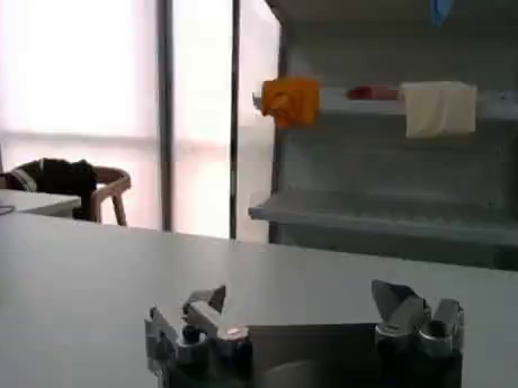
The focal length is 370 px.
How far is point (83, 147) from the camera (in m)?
2.162
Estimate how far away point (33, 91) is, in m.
2.181
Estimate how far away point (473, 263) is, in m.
1.457
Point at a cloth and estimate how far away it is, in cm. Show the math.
Position in the image: (439, 101)
Endpoints: (405, 109), (475, 109)
Span in pixels = 475 - 405 = 70 px
Real span ≈ 19.2 cm
Distance = focal length · real span / span in pixels = 370 · 19.2 / 70 = 101.5 cm
